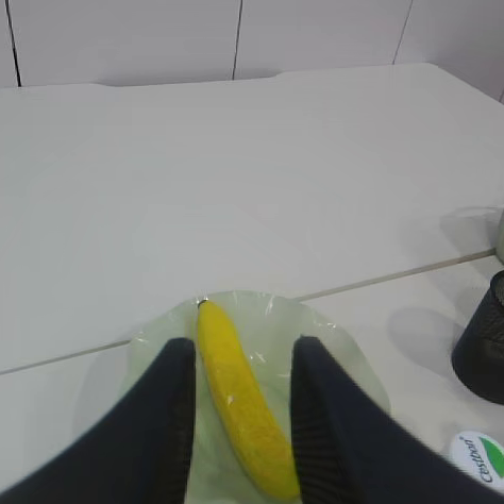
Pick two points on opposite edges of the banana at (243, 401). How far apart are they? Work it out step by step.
Physical size ≈ 3.8 cm
Edges: (219, 413), (260, 393)
Size in the image = √((260 − 219)² + (413 − 393)²) = 46 px
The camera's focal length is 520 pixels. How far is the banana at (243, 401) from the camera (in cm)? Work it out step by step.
Depth = focal length × physical size ÷ size in the image = 520 × 3.8 ÷ 46 = 43.0 cm
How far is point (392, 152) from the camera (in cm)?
88.2
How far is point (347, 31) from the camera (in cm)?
110.0
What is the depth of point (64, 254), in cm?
60.2
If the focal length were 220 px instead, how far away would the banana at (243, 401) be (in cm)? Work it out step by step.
Depth = focal length × physical size ÷ size in the image = 220 × 3.8 ÷ 46 = 18.2 cm
